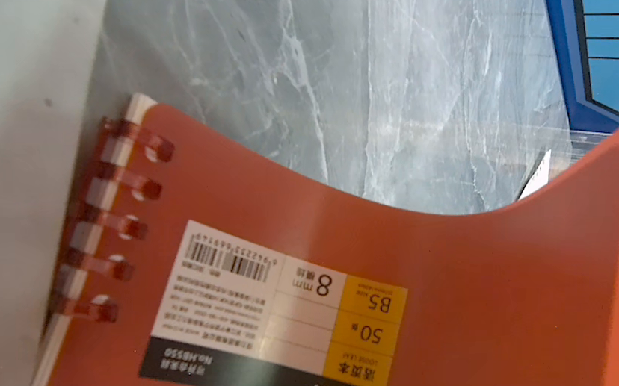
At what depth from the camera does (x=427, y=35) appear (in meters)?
0.255

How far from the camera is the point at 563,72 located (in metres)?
0.578

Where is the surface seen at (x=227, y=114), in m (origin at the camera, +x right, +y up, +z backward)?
(-0.023, 0.021, -0.158)

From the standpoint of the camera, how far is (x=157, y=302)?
13.1 cm

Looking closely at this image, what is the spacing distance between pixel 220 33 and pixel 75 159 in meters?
0.053

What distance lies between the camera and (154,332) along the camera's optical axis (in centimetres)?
13.0

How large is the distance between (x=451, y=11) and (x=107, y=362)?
0.232 metres

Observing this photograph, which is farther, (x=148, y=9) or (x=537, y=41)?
(x=537, y=41)

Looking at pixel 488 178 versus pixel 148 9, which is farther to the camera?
pixel 488 178

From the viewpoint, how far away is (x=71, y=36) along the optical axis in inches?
4.75

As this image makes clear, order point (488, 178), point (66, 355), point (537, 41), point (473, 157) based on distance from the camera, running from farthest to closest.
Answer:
point (537, 41), point (488, 178), point (473, 157), point (66, 355)

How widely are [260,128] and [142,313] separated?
0.068 metres

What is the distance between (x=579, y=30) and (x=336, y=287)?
1.574ft

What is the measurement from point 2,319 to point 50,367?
0.051 ft

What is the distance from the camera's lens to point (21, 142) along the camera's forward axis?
11.5cm

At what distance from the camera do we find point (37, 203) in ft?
0.390

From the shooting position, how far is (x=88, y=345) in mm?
125

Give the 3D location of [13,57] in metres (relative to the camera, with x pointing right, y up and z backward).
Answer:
(-0.057, 0.024, -0.113)

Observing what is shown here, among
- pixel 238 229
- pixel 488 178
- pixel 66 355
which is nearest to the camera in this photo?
pixel 66 355

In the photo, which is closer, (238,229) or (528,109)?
(238,229)

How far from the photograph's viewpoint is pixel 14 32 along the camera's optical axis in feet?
0.368

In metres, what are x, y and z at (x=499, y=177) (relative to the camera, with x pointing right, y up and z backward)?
(0.153, 0.011, -0.388)

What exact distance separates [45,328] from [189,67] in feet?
0.232
